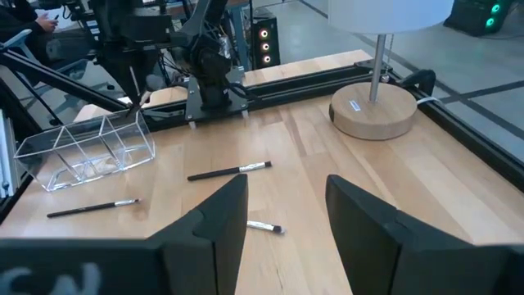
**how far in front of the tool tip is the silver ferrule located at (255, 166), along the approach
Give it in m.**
0.29 m

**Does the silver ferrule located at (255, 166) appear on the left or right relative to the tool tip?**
left

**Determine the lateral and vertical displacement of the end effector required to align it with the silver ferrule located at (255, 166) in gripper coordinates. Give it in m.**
left 0.02 m, down 0.12 m

